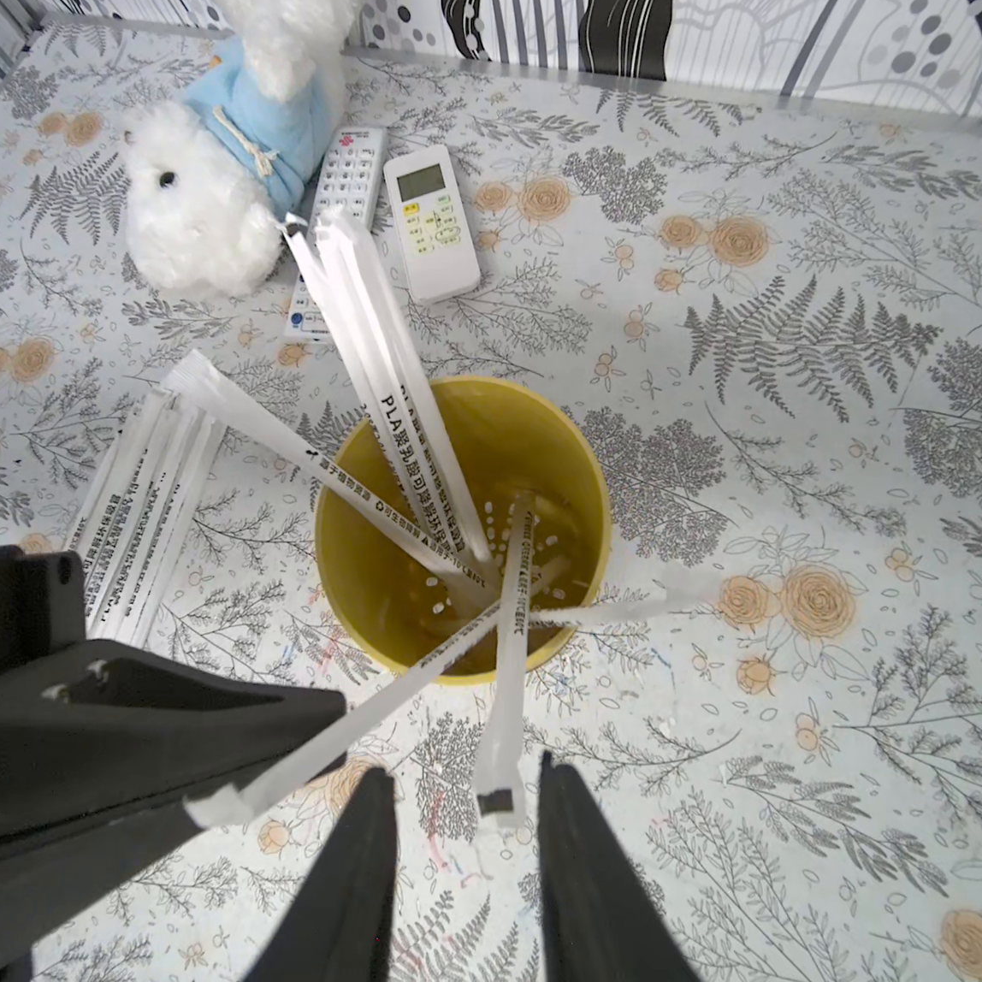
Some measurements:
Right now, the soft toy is 16.8 in from the gripper tips.
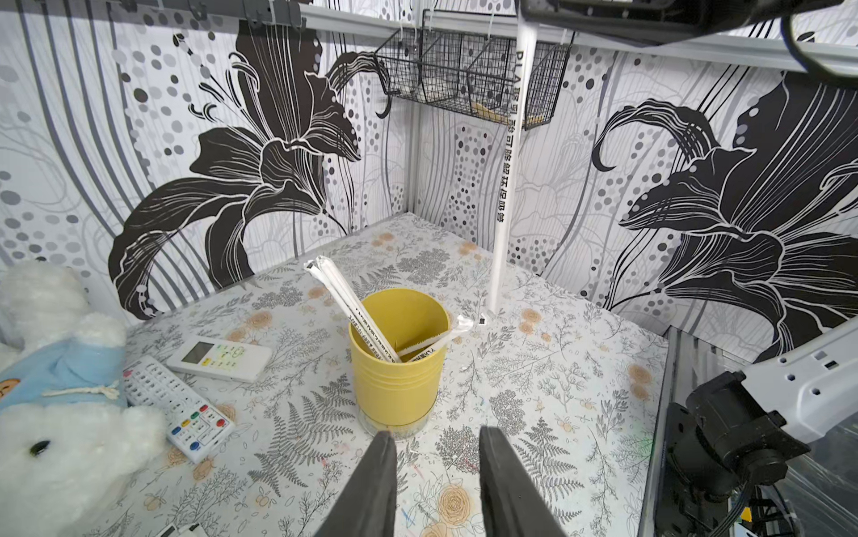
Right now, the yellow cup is 9.5 in from the gripper tips.
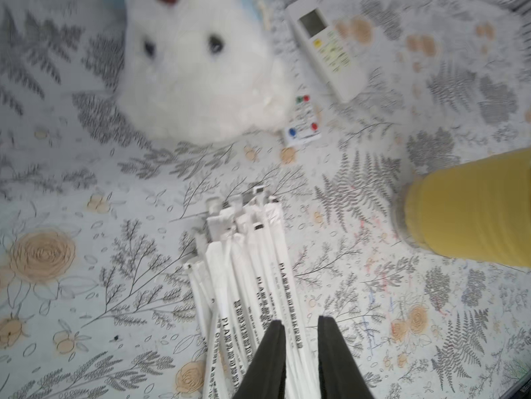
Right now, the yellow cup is 8.7 in from the gripper tips.
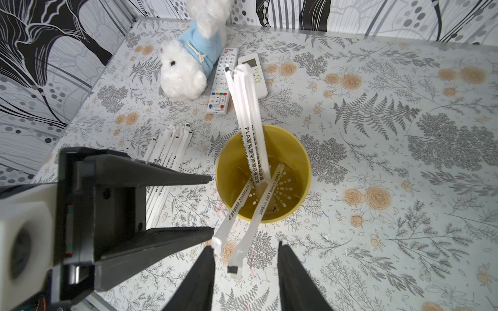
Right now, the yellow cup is 7.2 in from the gripper tips.
